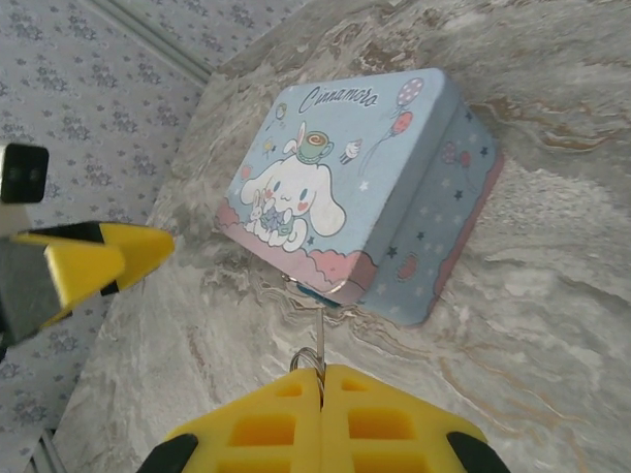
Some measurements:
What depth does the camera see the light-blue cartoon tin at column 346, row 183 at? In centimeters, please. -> 21.7
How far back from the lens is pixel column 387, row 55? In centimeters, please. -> 38.0
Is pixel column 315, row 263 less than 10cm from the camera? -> no
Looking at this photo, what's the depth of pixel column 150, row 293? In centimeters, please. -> 56.8
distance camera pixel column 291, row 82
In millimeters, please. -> 513
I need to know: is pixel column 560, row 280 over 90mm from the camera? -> yes
